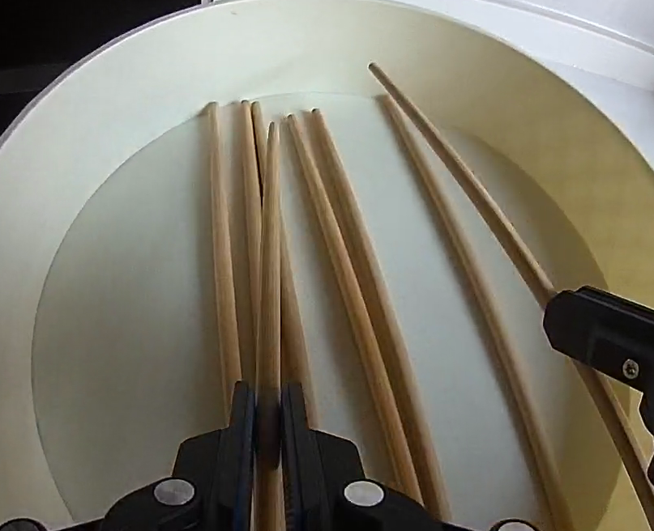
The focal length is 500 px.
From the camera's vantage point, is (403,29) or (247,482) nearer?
(247,482)

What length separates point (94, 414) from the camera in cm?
15.5

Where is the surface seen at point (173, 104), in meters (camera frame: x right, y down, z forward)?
(-0.069, -0.075, 0.214)

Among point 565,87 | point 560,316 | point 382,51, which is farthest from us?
point 382,51

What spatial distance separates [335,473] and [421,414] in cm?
9.6

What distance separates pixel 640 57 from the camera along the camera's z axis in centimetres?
37.0

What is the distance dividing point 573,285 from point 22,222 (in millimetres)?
242

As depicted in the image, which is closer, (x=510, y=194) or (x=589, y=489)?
(x=589, y=489)

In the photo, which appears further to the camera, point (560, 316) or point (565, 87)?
point (565, 87)

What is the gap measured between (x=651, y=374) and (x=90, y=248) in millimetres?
197

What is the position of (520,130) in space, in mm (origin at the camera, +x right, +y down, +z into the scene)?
(103, -70, 243)

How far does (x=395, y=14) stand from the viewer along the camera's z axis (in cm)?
21.8

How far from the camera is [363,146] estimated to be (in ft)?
0.780

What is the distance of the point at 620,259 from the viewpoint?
0.721 feet

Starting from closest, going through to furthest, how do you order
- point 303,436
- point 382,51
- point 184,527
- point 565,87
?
point 184,527
point 303,436
point 565,87
point 382,51

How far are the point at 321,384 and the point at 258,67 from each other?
0.493ft

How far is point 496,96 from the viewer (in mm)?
237

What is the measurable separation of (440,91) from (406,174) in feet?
0.181

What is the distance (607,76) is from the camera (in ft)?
1.278

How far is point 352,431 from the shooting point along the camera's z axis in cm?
16.9

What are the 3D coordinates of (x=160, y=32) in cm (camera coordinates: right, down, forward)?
(-6.6, -9.7, 18.2)

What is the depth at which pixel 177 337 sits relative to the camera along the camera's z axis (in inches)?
6.89

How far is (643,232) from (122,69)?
244 mm
